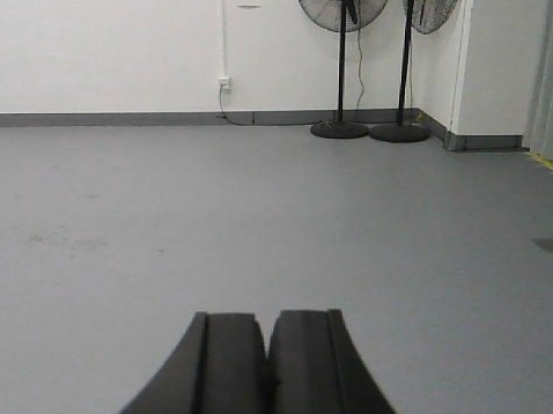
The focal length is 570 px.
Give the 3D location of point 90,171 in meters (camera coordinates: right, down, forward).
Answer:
(-1.019, -0.194, 3.135)

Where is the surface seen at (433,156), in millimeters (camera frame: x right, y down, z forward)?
(913, -293, 3362)

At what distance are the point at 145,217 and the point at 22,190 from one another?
77.6 centimetres

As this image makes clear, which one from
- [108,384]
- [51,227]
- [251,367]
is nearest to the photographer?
[251,367]

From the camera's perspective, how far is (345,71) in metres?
3.987

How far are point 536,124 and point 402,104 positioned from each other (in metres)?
0.844

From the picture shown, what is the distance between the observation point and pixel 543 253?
86.52 inches

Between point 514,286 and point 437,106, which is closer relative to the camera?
point 514,286

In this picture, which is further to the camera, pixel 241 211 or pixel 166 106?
pixel 166 106

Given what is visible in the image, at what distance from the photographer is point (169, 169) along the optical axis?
317.1 cm

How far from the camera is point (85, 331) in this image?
1713 mm

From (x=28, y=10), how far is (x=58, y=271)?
251.7cm

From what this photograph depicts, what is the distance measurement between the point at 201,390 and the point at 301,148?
3.461 m

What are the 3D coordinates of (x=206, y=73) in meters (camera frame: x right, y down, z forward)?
(-0.490, -0.937, 4.006)

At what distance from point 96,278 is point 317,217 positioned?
0.981 meters

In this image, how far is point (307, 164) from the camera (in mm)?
3233

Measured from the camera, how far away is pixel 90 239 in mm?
2317

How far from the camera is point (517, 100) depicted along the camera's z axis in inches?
131.70

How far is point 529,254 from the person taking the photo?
218.7cm

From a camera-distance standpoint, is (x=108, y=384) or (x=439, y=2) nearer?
(x=108, y=384)

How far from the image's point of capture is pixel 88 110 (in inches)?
160.95

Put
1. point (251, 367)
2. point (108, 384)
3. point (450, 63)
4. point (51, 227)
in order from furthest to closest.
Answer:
point (450, 63) → point (51, 227) → point (108, 384) → point (251, 367)

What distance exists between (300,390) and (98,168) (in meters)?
3.266
